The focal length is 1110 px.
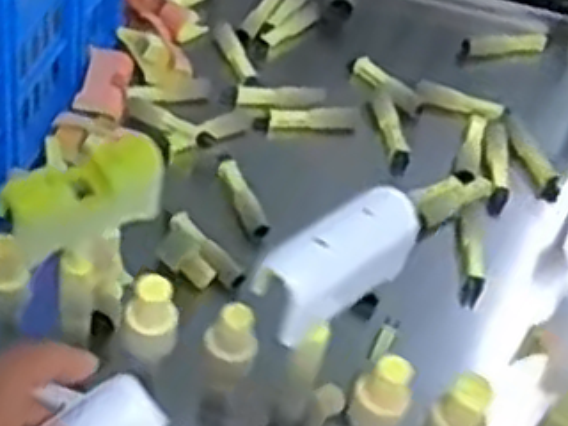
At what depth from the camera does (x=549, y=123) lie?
100.7cm

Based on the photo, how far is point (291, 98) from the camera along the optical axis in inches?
36.14

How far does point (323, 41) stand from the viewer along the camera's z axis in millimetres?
1026

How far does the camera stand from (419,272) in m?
0.827

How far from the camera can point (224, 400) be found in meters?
0.591

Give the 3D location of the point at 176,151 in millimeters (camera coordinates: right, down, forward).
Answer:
(-84, -48, 861)

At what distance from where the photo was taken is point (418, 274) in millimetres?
825

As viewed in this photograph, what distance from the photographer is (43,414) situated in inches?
15.91

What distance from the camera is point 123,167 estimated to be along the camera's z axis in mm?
492

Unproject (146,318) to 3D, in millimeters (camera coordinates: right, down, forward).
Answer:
(-67, 52, 537)

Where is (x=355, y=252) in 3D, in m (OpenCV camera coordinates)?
(0.029, 0.017, 0.475)

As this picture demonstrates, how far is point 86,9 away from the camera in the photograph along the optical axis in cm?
86.1
